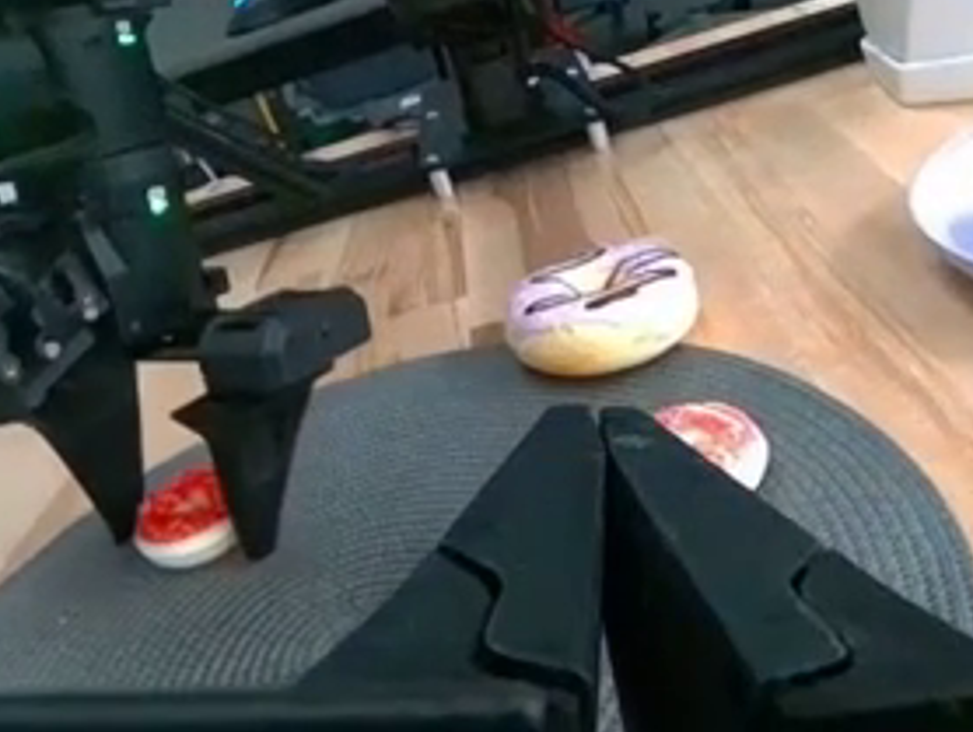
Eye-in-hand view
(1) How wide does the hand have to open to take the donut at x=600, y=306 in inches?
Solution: 3.1
